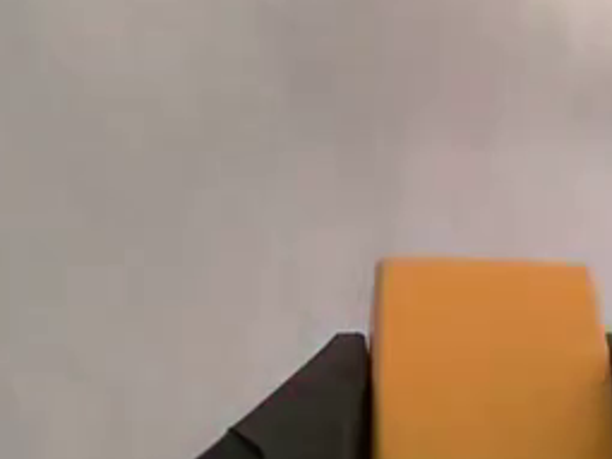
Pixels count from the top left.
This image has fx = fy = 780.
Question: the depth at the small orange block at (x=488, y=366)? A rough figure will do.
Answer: Around 9 centimeters

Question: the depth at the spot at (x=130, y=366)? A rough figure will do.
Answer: Around 25 centimeters

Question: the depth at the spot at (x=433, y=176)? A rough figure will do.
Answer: Around 21 centimeters

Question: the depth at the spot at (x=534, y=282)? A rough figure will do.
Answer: Around 10 centimeters

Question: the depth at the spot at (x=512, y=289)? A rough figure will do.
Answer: Around 10 centimeters

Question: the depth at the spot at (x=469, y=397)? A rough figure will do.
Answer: Around 9 centimeters

